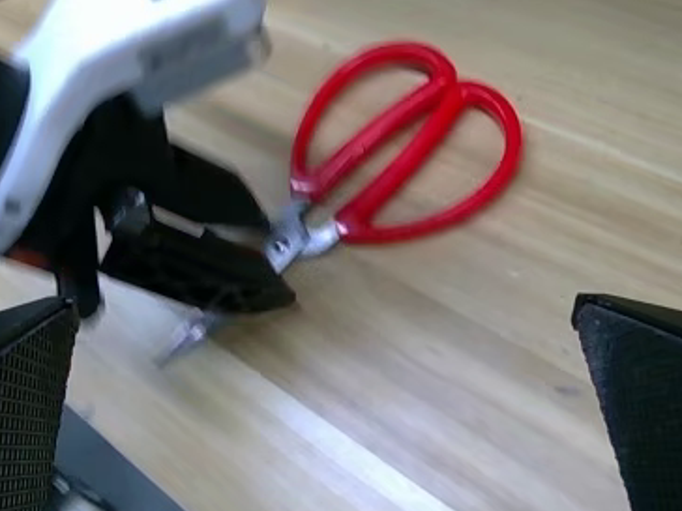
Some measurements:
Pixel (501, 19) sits 32 centimetres from the camera.
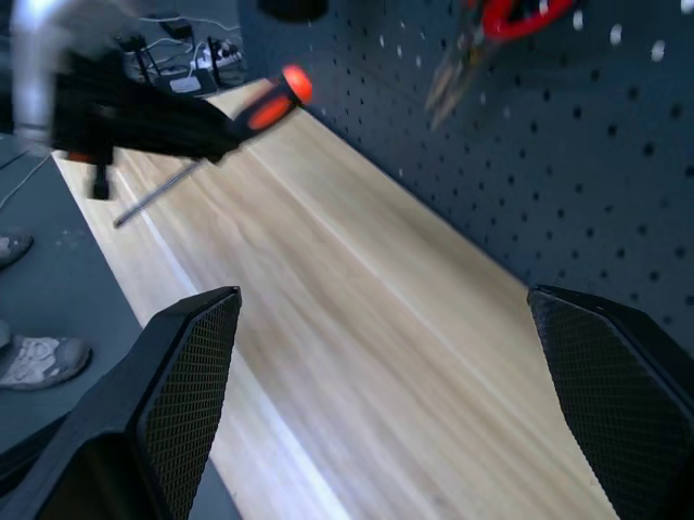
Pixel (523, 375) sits 33 centimetres from the camera.
